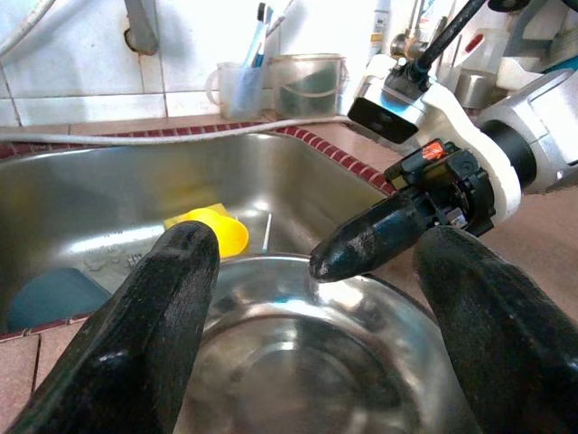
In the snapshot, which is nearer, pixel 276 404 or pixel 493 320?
pixel 493 320

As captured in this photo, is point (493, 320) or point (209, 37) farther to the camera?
point (209, 37)

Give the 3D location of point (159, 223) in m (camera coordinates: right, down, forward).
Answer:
(-0.199, 0.014, 0.539)

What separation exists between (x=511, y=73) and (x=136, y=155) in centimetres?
75.2

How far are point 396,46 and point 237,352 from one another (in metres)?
0.692

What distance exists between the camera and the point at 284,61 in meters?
0.530

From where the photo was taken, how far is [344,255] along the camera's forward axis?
0.652 feet

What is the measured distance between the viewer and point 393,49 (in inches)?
28.13

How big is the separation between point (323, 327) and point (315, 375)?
0.027m

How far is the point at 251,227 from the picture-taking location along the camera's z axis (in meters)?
0.581

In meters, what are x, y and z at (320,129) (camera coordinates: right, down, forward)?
(0.042, -0.130, 0.558)

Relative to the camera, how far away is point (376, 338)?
20.2 cm

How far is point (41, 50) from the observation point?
461 millimetres

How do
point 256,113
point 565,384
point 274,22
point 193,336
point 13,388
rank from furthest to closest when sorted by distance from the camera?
point 256,113 > point 274,22 > point 13,388 > point 193,336 > point 565,384

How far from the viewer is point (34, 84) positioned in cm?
47.4

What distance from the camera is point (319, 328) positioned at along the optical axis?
0.697ft

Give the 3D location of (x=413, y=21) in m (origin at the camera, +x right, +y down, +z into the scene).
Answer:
(0.228, -0.366, 0.682)

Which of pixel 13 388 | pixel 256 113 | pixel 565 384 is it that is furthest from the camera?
pixel 256 113

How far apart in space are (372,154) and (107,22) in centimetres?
39.5

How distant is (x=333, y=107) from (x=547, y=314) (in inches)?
21.74

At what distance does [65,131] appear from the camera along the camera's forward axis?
47.8 centimetres

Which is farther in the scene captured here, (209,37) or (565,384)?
(209,37)

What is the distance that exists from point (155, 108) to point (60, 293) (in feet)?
1.052
